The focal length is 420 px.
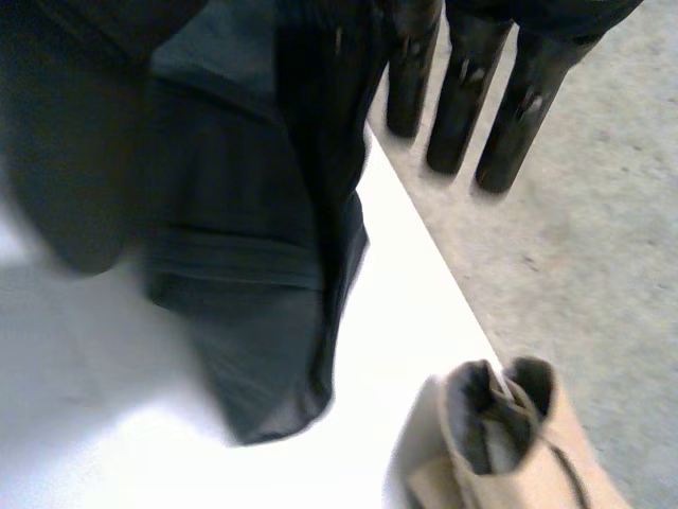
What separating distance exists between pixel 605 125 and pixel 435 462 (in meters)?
0.480

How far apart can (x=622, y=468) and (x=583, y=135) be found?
46.8 centimetres

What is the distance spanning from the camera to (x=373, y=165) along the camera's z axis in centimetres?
57.3

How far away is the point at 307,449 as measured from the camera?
236 millimetres

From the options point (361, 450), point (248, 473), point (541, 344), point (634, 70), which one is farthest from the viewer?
point (541, 344)

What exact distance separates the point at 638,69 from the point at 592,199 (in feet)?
0.530

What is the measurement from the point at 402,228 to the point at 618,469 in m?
0.465

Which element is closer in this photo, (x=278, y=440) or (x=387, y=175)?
(x=278, y=440)

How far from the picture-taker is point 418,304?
470mm

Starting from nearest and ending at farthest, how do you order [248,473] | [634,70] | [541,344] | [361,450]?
[248,473], [361,450], [634,70], [541,344]

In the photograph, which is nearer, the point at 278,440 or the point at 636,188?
the point at 278,440

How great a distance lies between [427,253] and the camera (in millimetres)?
590

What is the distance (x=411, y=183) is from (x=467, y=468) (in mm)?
484

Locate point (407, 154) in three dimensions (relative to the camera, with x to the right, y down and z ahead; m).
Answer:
(0.111, -0.149, 0.642)

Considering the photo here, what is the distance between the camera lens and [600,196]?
0.541 m

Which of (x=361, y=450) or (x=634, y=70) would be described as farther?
(x=634, y=70)

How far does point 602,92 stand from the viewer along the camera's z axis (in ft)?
1.708

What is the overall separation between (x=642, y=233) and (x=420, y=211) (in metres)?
0.291

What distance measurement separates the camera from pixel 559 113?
0.545 m

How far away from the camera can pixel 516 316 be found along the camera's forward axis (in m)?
0.614

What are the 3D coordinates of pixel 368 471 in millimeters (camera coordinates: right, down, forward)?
(21, 142, 267)

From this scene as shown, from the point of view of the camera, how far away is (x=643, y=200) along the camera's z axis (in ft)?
1.711

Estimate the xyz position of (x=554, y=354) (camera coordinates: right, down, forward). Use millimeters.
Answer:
(317, 150, 600)
